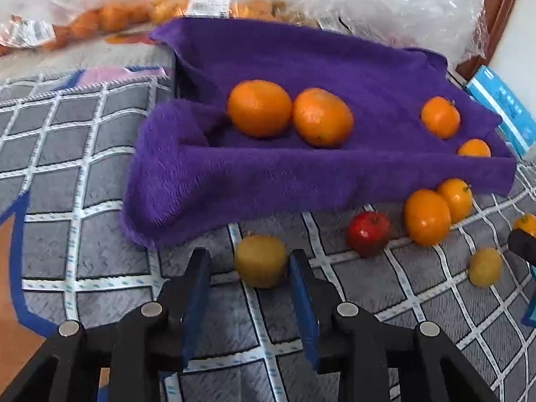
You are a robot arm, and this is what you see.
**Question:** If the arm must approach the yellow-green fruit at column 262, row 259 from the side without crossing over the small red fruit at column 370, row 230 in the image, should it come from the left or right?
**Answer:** left

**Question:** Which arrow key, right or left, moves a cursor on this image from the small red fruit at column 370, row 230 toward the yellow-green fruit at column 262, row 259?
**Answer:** left

